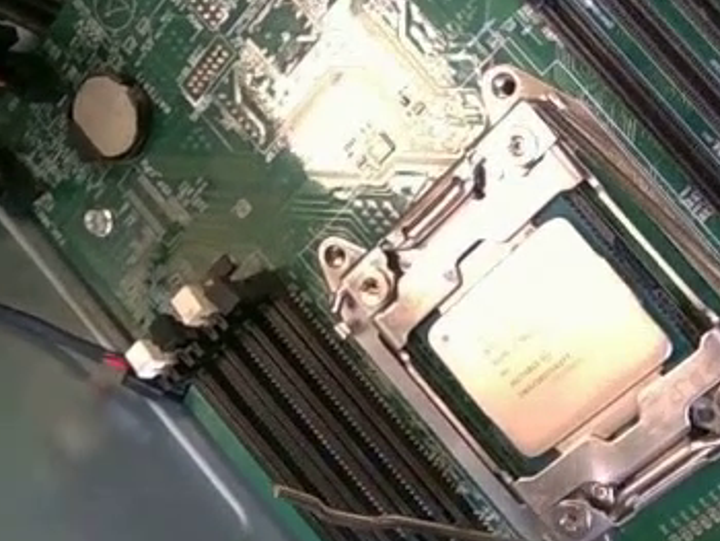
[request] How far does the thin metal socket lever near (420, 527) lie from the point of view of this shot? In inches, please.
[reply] 7.4 inches
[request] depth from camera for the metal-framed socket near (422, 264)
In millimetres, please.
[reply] 176 millimetres
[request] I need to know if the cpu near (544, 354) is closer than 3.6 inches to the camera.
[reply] no
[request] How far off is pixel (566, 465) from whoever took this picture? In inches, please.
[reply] 6.6 inches
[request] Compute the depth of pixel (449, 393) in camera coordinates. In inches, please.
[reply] 7.1 inches
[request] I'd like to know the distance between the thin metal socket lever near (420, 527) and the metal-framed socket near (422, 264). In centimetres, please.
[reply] 6.4 centimetres
